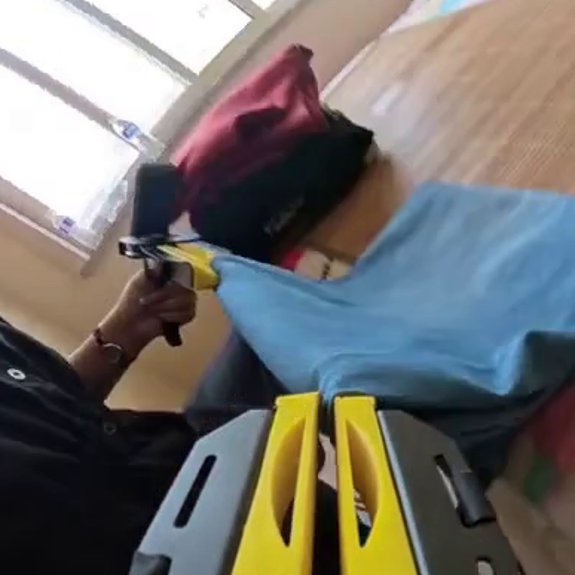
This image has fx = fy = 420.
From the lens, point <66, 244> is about 65.1 in away.
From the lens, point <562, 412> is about 9.9 in away.
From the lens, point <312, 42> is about 68.5 in away.
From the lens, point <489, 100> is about 23.1 in away.
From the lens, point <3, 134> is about 62.8 in away.
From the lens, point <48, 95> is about 64.5 in away.
